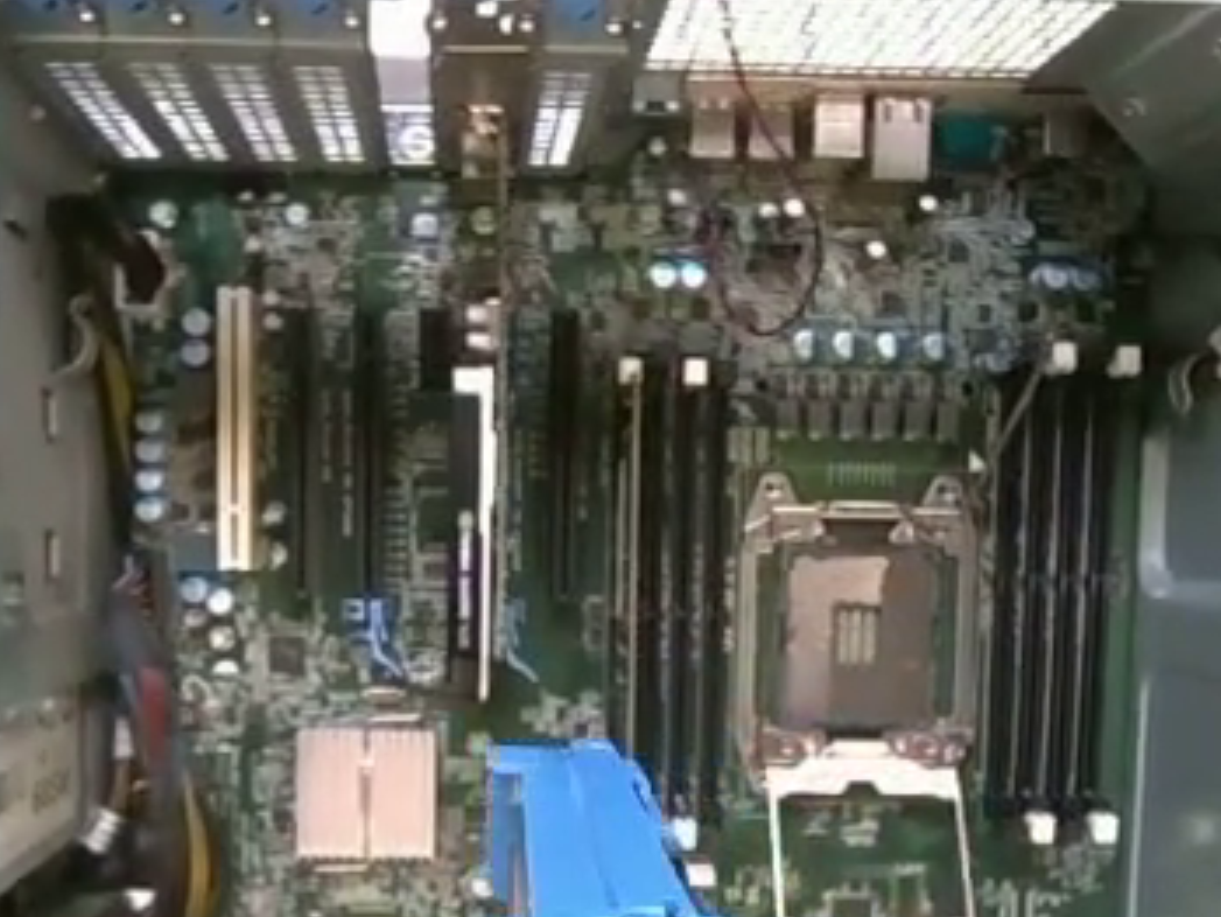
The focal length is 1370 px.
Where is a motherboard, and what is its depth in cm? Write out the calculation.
Location: (715, 463)
Endpoints: (169, 593), (1121, 593)
Span in the image = 1121 − 169 = 952 px
Physical span ≈ 30.3 cm
Depth = focal length × physical span / span in the image = 1370 × 30.3 / 952 = 43.6 cm
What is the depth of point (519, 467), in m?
0.430
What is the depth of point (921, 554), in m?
0.437
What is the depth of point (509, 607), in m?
0.434
